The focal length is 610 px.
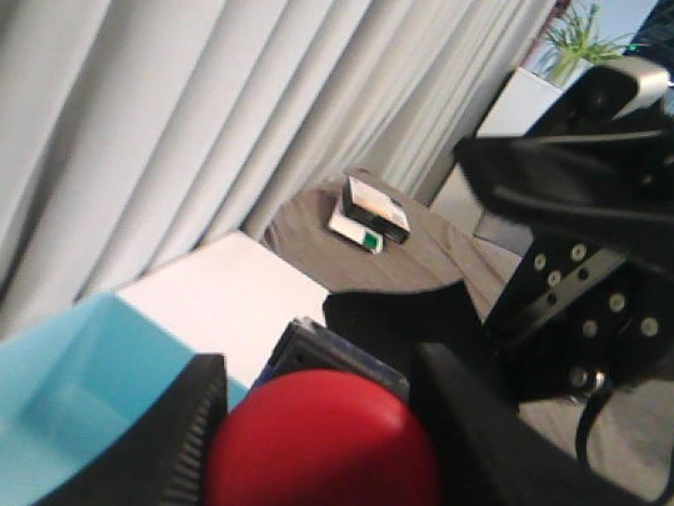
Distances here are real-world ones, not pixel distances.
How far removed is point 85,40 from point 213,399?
0.322m

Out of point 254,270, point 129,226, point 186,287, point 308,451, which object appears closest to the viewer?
point 308,451

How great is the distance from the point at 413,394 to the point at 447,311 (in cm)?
10.5

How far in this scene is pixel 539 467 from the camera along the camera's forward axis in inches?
3.03

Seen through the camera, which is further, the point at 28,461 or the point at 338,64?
the point at 338,64

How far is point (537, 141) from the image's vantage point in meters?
0.162

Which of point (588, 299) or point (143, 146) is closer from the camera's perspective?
point (588, 299)

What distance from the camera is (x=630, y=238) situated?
159mm

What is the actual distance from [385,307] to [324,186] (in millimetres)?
1228

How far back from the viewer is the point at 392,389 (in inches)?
4.81

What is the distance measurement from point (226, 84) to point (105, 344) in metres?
0.268

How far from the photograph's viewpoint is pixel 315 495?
0.302ft

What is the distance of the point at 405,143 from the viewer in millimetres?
1675

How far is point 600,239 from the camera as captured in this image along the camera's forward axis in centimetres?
15.8

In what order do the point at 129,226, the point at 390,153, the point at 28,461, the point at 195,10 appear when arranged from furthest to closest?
the point at 390,153 → the point at 129,226 → the point at 28,461 → the point at 195,10

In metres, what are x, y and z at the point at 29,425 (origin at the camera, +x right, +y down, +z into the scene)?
(-0.255, 0.143, 0.516)

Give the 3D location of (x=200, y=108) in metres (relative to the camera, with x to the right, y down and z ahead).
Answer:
(-0.131, -0.139, 0.585)

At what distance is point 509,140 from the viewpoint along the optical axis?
0.157 metres

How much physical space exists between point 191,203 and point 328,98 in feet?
1.024

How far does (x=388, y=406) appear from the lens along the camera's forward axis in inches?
3.87

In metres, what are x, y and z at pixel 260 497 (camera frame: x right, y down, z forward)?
(-0.011, 0.036, 0.091)

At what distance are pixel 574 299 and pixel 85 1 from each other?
0.300 meters

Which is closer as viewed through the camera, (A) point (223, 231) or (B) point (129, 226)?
(B) point (129, 226)
